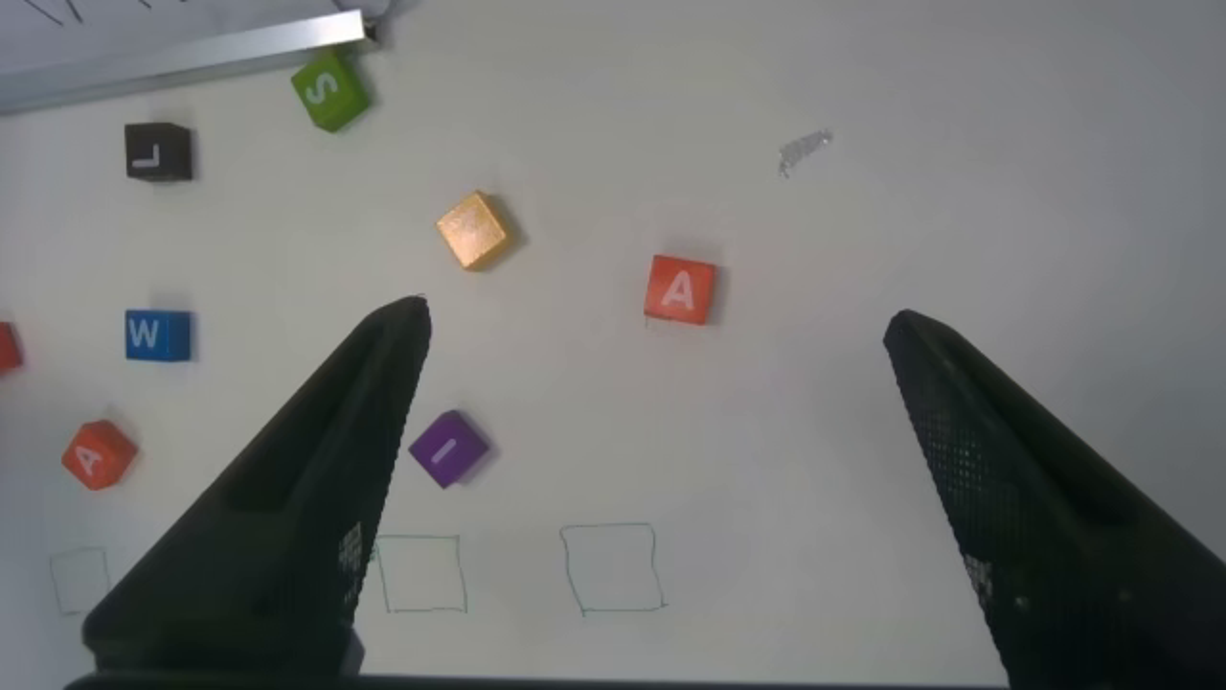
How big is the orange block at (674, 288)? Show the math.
Real span ≈ 3.0 cm
Endpoints: (650, 284), (712, 296)
Apparent span = sqrt((712 - 650)^2 + (296 - 284)^2) = 63 px
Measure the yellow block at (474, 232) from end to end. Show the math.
Real span ≈ 3.1 cm
Endpoints: (457, 205), (490, 257)
Apparent span = sqrt((490 - 457)^2 + (257 - 205)^2) = 62 px
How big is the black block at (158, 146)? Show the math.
Real span ≈ 3.2 cm
Endpoints: (158, 123), (158, 181)
Apparent span = 181 - 123 = 58 px
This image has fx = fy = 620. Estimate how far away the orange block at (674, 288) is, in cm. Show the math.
Distance from the camera = focal length * real span / apparent span = 620 * 3.0 / 63 = 29.5 cm
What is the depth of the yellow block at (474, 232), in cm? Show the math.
Distance from the camera = focal length * real span / apparent span = 620 * 3.1 / 62 = 31.0 cm
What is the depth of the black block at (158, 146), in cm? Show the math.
Distance from the camera = focal length * real span / apparent span = 620 * 3.2 / 58 = 34.2 cm
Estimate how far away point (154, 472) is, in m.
0.38
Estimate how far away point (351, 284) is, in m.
0.35
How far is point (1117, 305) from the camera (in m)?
0.28
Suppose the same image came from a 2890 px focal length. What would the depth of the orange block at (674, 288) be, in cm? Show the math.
Distance from the camera = focal length * real span / apparent span = 2890 * 3.0 / 63 = 137.6 cm
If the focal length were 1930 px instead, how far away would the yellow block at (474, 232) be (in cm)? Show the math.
Distance from the camera = focal length * real span / apparent span = 1930 * 3.1 / 62 = 96.5 cm
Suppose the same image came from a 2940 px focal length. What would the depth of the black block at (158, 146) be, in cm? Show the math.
Distance from the camera = focal length * real span / apparent span = 2940 * 3.2 / 58 = 162.2 cm
